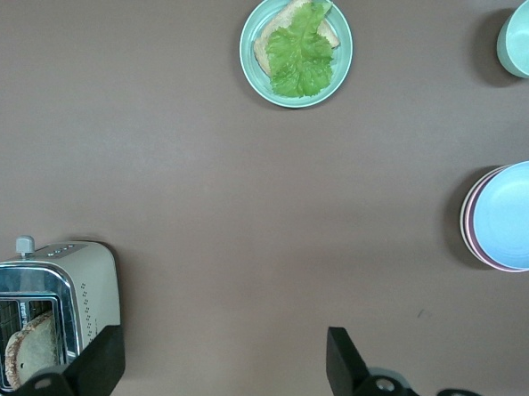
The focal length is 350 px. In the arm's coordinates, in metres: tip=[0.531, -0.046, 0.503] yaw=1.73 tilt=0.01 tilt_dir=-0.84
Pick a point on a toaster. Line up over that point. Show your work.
Toaster: at (67, 279)
Going straight down, the gripper lands at: (244, 225)
Offset right in the picture: about -0.261 m
Offset up in the picture: about -0.057 m
Picture right, in the arm's axes = (cos(yaw), sin(yaw)) = (cos(1.73), sin(1.73)) = (-0.159, 0.987)
Picture up, in the arm's axes = (-sin(yaw), cos(yaw)) = (-0.987, -0.159)
Move = offset right * picture right + offset up * picture up = -0.261 * (-0.159, 0.987) + (-0.057) * (-0.987, -0.159) = (0.098, -0.249) m
Target = tip + move = (0.531, -0.046) + (0.098, -0.249) = (0.629, -0.295) m
Distance to move = sqrt(0.098^2 + (-0.249)^2) = 0.268 m
Lined up before the move (within 0.02 m)? 0.268 >= 0.02, so no
